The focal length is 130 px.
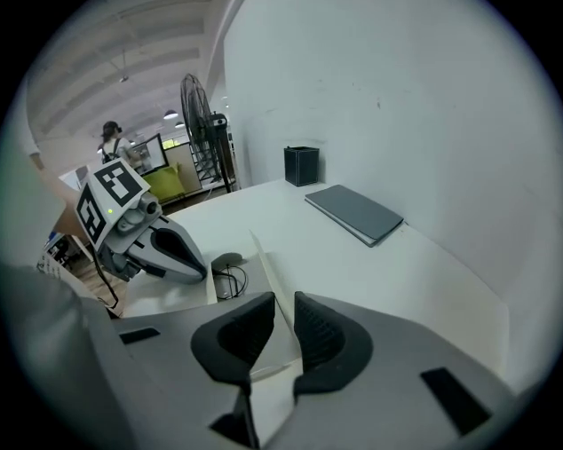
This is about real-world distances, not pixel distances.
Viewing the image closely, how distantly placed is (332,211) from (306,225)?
7.4cm

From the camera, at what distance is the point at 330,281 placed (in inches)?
7.39

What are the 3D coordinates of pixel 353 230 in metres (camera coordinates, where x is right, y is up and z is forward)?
(0.149, -0.011, 0.257)

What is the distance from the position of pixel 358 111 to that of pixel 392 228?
31.6cm

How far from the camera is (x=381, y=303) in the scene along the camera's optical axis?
0.149 meters

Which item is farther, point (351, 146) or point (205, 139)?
point (205, 139)

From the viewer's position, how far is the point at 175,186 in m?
1.827

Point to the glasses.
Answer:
(231, 282)

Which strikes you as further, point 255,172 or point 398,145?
point 255,172

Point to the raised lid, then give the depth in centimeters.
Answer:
[266, 264], 22.0 centimeters

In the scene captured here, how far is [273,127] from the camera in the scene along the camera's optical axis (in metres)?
0.639

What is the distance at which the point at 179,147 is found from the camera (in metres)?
1.793

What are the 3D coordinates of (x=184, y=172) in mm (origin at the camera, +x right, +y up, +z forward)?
(-1742, 936, 2014)

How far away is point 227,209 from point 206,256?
0.173 meters

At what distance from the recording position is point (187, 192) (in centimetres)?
219.3

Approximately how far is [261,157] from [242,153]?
537mm

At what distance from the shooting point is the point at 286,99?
18.35 inches

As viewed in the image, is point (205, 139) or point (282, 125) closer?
point (282, 125)

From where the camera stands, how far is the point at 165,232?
0.164 meters
